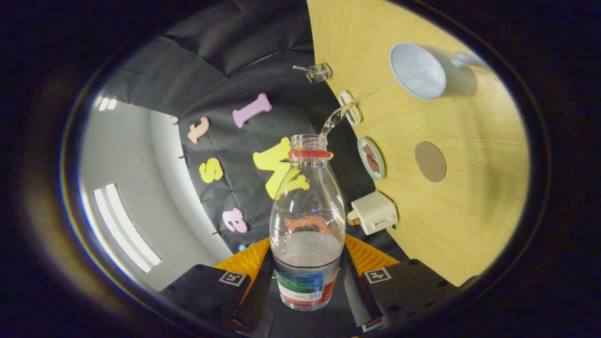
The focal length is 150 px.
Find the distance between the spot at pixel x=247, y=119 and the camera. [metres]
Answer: around 0.856m
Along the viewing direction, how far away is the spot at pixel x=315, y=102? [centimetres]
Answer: around 76.4cm
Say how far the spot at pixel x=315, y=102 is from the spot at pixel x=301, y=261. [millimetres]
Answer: around 861mm
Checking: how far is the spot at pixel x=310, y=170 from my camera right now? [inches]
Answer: around 4.0in
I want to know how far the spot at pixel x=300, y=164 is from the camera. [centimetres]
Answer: around 10.4cm
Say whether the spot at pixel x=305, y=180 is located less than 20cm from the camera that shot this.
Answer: yes
